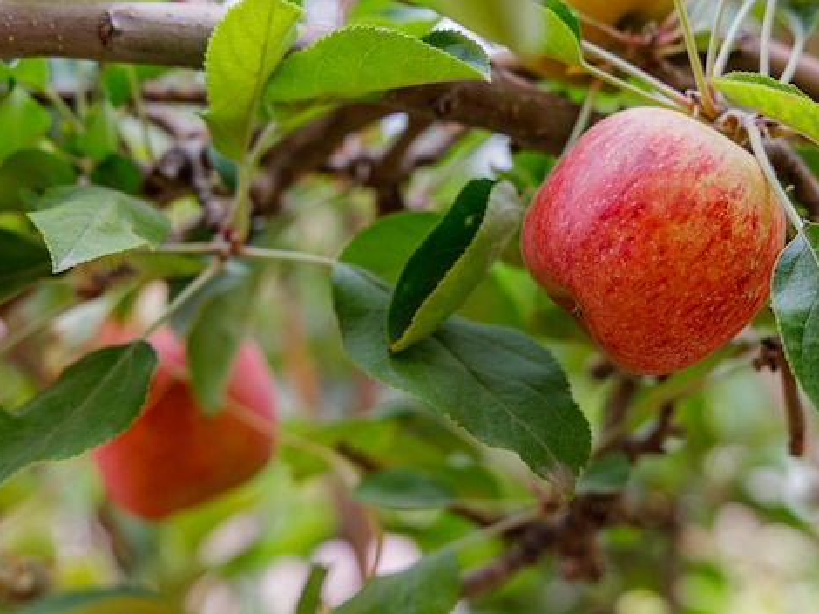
- Judging by the image, how wide do you think the blurred apple in background @ (189, 435) is?
(A) 8.2 cm
(B) 14.9 cm
- A
- the red apple @ (656, 238), width
(A) 6.5 cm
(B) 3.0 cm
(C) 4.4 cm
- A
- depth of the blurred apple in background @ (189, 435)
(A) 64.7 cm
(B) 101.5 cm
- A
- Give me the range from the camera to the red apple @ (656, 238).
(A) 41.2 cm
(B) 22.9 cm
- A
